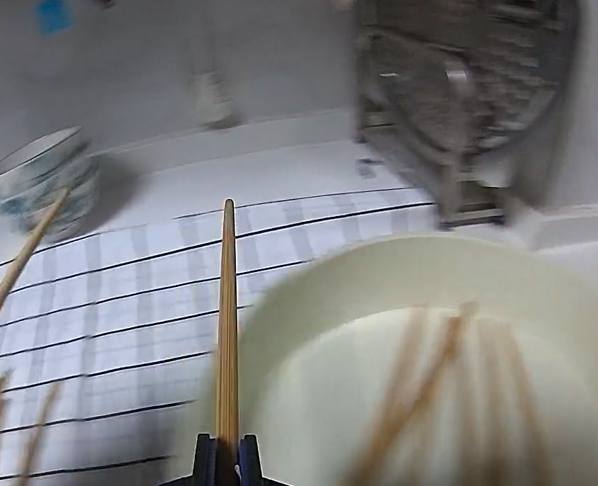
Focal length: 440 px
Is the point at (163, 61) more remote from the camera than the point at (577, 222)? (Y/N)
Y.
Can you measure the point at (577, 408) to the point at (368, 42)? Measure in cm.
43.9 cm or so.
What distance separates the point at (120, 27) from the camera? Measure in cm.
Roughly 43.1 cm.
Which is farther away in this picture, the point at (368, 42) or the point at (66, 361)?
The point at (368, 42), it's more distant.
what is distance of the point at (577, 408) to the camera
Measure in cm.
Depth: 23.4 cm.
So is the point at (339, 74) further from the camera than 77 cm, would you say? (Y/N)
N.
